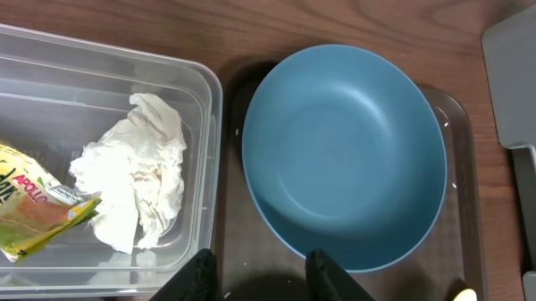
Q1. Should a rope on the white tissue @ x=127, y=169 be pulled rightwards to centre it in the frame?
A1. yes

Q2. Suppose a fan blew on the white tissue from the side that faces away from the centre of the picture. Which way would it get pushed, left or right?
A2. right

